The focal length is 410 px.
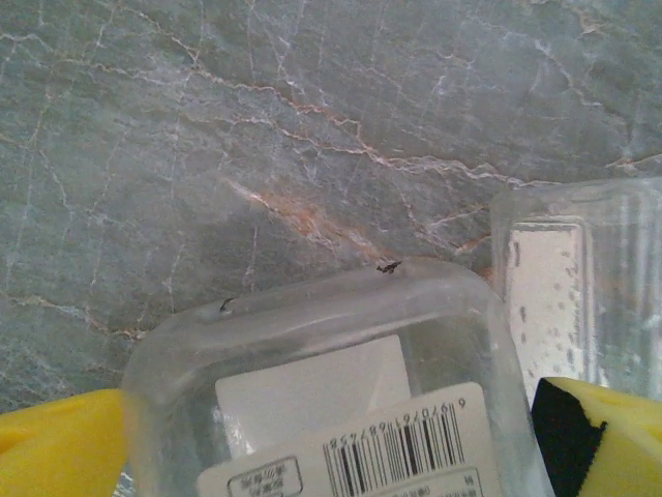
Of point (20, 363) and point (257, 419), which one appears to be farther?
point (20, 363)

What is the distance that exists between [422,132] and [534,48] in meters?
0.054

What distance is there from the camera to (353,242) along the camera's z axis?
0.135m

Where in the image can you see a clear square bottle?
[311,353]

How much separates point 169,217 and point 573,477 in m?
0.119

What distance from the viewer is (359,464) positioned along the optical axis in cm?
8.2

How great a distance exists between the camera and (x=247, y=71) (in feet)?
0.420

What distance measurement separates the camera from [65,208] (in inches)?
4.68

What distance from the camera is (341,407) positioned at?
8.2cm

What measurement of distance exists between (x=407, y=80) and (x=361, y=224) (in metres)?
0.052

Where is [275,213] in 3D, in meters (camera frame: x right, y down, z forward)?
(-0.016, -0.011, 0.130)

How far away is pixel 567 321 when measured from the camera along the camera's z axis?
5.96 inches

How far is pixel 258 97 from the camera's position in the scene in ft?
0.422

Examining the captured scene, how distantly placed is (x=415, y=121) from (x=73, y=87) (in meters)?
0.107

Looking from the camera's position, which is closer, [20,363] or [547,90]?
[20,363]

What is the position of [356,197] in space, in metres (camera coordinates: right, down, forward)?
(0.010, -0.017, 0.135)

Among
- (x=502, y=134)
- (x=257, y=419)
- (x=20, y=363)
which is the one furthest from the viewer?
(x=502, y=134)

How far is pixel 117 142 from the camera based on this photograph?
12.1 cm
